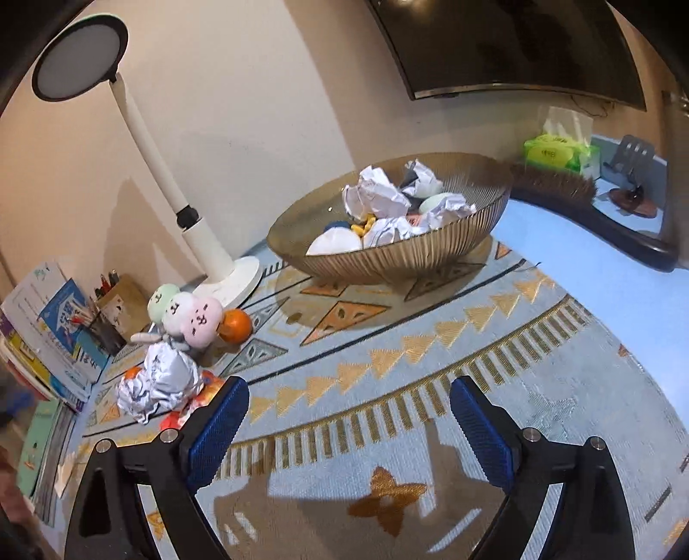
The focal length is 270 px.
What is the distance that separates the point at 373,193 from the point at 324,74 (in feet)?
0.856

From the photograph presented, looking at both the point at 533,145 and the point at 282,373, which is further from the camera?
the point at 533,145

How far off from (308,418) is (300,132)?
411 millimetres

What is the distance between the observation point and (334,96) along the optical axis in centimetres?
34.0

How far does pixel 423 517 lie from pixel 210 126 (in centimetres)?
52.8

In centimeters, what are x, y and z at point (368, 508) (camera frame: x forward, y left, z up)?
(12.1, -1.3, -12.2)

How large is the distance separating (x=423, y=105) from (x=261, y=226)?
0.373 m

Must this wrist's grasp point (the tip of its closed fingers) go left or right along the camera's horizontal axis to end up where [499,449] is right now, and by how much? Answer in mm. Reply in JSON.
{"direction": "right", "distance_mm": 46}

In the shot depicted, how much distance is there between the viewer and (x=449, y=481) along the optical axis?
11.8 cm

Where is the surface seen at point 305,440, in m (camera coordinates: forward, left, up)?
(0.172, 0.030, -0.100)

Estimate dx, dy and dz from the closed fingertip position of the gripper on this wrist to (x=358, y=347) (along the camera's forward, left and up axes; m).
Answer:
(0.093, -0.008, -0.002)

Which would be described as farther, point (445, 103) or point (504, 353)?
point (445, 103)

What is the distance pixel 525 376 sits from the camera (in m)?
0.145

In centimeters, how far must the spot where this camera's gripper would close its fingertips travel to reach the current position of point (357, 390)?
6.8

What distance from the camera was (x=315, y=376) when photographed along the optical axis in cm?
21.4

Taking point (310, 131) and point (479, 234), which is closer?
point (479, 234)

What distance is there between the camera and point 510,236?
0.836 ft

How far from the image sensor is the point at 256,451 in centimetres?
17.5

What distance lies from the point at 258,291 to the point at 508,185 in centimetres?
32.9

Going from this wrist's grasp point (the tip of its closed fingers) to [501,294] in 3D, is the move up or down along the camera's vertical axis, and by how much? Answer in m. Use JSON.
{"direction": "up", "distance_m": 0.042}

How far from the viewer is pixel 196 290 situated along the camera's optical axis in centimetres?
41.0

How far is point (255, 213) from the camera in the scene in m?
0.429

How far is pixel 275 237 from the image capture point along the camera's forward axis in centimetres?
28.9

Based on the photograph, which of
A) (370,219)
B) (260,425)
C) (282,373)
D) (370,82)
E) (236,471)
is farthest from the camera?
(370,82)

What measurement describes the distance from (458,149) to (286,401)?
0.523 meters

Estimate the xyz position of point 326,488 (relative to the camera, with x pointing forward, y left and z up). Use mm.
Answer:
(139, 13, -119)

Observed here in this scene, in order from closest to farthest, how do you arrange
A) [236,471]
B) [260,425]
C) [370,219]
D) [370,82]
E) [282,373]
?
[236,471], [260,425], [282,373], [370,219], [370,82]
